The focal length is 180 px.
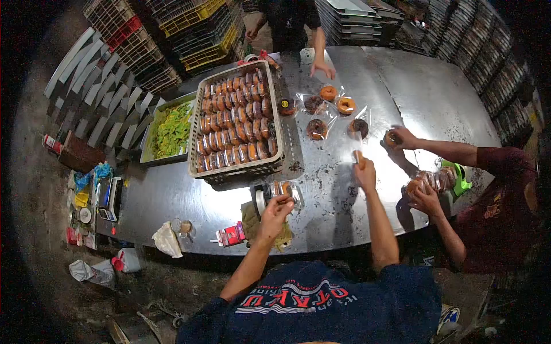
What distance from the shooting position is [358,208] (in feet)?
2.087

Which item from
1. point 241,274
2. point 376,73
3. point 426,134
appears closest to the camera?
point 241,274

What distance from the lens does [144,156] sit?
2.824 feet

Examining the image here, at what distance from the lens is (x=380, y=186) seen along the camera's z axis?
25.19 inches

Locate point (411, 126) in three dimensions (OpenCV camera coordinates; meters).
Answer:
(0.657, -0.233, 0.673)

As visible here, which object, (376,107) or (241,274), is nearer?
(241,274)

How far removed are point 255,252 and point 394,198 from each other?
57.6 cm

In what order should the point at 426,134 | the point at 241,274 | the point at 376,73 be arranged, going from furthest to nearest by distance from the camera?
the point at 376,73 → the point at 426,134 → the point at 241,274

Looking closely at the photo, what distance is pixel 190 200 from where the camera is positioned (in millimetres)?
765

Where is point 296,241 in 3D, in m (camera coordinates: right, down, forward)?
(0.066, 0.262, 0.639)

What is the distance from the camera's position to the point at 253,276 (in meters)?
0.397

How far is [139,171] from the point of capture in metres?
0.869

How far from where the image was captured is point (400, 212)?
0.598 metres

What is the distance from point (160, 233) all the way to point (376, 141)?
1139 mm

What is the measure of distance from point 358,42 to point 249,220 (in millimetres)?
1447

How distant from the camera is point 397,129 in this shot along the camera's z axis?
1.997 ft

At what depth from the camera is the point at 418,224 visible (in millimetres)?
555

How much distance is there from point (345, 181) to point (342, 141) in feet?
0.585

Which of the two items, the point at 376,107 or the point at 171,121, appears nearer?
the point at 376,107

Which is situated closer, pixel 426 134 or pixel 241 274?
pixel 241 274

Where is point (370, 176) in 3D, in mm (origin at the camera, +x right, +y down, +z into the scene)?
(301, 11, 529)

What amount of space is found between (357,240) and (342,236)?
6.5 cm

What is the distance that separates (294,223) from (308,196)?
0.393ft
